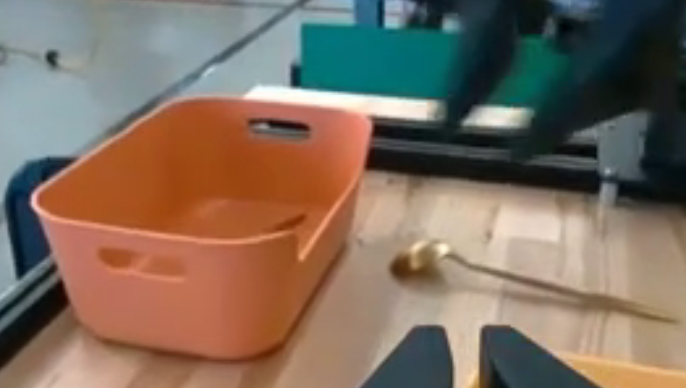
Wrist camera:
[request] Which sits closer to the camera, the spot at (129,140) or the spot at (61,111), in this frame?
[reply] That would be the spot at (129,140).
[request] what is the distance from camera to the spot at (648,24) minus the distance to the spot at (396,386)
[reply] 21.6 centimetres farther.
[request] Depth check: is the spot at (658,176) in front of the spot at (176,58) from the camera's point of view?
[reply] Yep
